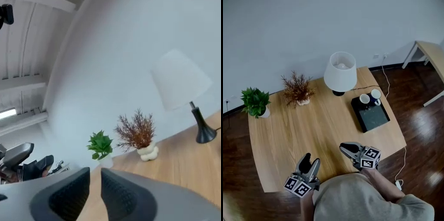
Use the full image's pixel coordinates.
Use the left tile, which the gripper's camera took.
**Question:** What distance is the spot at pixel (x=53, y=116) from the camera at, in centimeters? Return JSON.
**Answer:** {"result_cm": 256.0}

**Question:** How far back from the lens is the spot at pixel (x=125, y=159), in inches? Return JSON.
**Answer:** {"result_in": 26.0}

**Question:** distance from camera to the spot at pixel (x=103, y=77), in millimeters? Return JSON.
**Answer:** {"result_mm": 1283}

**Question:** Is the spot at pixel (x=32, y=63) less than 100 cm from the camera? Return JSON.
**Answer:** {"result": false}

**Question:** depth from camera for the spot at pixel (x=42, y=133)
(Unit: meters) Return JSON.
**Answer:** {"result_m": 3.092}

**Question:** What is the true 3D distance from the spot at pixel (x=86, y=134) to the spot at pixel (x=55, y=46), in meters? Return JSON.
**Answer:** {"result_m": 1.830}

